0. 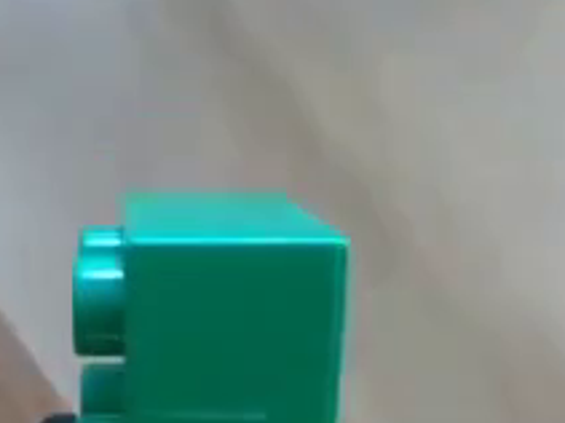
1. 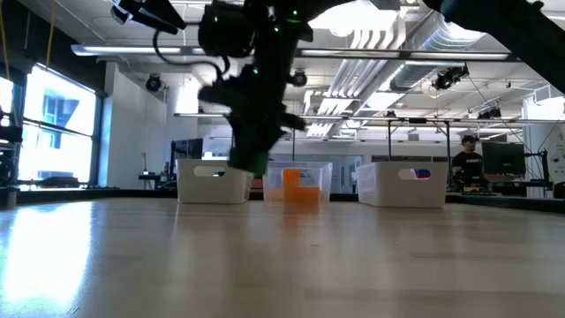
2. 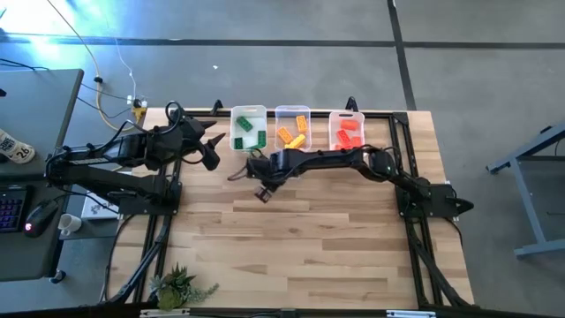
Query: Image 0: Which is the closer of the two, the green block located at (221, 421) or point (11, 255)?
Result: Should be the green block located at (221, 421).
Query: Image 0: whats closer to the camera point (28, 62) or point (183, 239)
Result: Looks like point (183, 239).
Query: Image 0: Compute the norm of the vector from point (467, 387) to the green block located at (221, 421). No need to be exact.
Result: approx 11 cm
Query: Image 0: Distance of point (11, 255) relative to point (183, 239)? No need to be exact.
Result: Somewhere around 9 cm.
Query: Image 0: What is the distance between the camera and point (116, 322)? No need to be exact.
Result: 7 cm or so.
